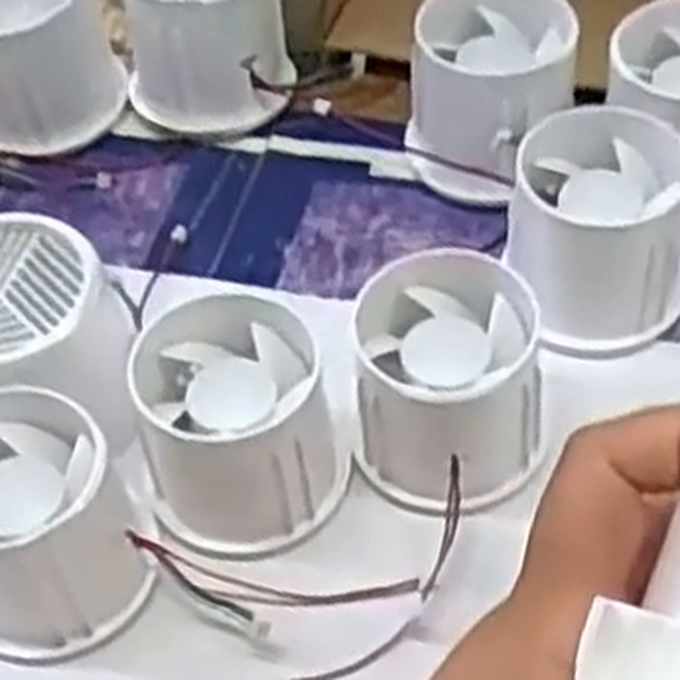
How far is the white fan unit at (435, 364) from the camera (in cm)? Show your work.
Edges: (438, 247), (438, 513)
Real span ≈ 7.4 cm
Apparent span = 513 - 247 = 266 px
Focal length ≈ 1340 px
Distance from the camera = focal length × real span / apparent span = 1340 × 7.4 / 266 = 37.3 cm
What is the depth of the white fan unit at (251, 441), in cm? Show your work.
Edges: (204, 296), (270, 554)
Real span ≈ 7.4 cm
Apparent span = √((270 - 204)² + (554 - 296)²) = 266 px
Distance from the camera = focal length × real span / apparent span = 1340 × 7.4 / 266 = 37.3 cm
